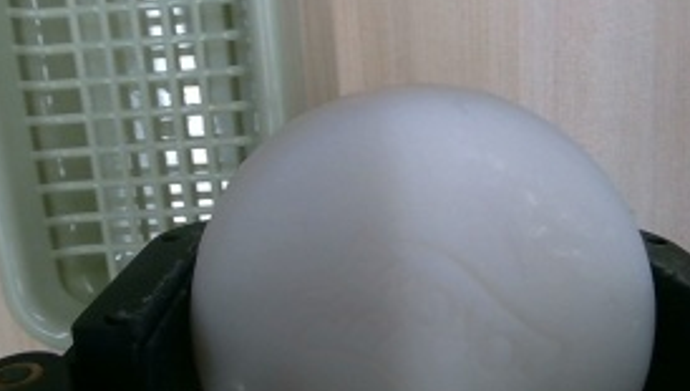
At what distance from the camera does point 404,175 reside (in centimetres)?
6.6

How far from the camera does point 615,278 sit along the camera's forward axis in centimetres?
6.8

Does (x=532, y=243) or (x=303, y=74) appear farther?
(x=303, y=74)

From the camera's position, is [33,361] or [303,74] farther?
[303,74]

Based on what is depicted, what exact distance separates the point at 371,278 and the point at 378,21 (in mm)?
121

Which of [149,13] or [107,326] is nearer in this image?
[107,326]

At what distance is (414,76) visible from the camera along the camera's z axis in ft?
0.561

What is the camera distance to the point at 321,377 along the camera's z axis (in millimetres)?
68

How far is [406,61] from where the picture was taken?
0.170 m

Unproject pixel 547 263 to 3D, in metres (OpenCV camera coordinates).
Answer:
(0.025, 0.008, 0.066)

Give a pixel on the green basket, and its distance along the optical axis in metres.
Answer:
[127,109], 0.160 metres

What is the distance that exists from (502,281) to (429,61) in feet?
0.383

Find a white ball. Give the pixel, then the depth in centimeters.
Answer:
[424, 298], 6.5 centimeters

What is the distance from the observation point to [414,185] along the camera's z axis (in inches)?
2.58

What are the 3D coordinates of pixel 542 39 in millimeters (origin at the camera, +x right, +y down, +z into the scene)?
(60, -47, 167)

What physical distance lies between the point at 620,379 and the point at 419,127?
4.2cm

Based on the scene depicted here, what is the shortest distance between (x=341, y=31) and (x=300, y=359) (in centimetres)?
12.4

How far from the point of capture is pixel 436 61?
170mm

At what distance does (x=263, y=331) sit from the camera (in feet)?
0.228
